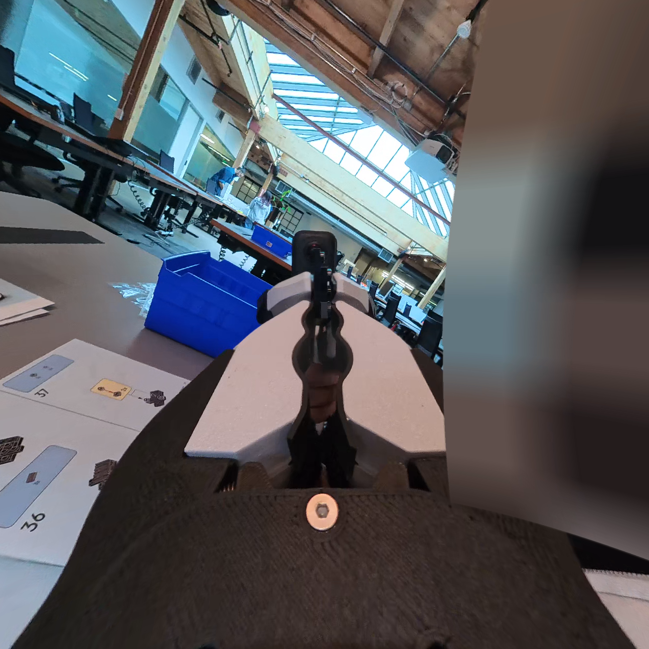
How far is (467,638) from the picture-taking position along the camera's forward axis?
3.7cm

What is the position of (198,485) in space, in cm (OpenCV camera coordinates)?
(-2.6, 3.4, 5.7)

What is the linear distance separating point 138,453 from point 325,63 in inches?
188.56

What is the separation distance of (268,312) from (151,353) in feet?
0.80

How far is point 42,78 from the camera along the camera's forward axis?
141.79 inches

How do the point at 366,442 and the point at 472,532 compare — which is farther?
the point at 366,442

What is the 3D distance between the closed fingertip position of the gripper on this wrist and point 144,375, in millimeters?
258

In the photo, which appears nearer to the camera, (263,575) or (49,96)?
(263,575)

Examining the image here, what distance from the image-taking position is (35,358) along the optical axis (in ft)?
0.80

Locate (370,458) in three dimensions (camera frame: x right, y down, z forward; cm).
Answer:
(1.2, 3.4, 6.9)

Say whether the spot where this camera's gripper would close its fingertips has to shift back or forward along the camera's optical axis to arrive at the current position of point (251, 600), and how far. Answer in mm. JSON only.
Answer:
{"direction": "back", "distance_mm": 104}

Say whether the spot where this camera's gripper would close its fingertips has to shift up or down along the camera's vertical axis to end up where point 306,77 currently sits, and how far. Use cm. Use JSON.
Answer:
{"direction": "up", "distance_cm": 438.4}

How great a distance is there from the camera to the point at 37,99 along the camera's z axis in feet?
6.60

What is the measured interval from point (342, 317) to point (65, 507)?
207 millimetres

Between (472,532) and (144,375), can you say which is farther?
(144,375)

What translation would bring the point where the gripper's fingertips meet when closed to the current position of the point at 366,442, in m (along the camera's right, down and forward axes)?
(0.011, 0.039, -0.076)

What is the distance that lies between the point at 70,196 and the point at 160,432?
4.27 meters

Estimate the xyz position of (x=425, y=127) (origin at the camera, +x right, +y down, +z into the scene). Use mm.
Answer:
(1354, -2646, 3665)

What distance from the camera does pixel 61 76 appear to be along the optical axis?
3709 mm

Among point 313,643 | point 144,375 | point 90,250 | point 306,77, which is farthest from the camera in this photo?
point 306,77

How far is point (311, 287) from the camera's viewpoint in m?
0.13

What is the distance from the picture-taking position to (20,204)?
51.7cm

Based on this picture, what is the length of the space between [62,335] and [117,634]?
35.0 cm

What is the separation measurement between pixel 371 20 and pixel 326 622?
179.26 inches

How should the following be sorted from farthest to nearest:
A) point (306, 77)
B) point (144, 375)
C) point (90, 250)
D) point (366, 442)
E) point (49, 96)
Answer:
point (306, 77) > point (49, 96) > point (90, 250) > point (144, 375) > point (366, 442)

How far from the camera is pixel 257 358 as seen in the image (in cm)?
9.1

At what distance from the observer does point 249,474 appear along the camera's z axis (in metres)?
0.06
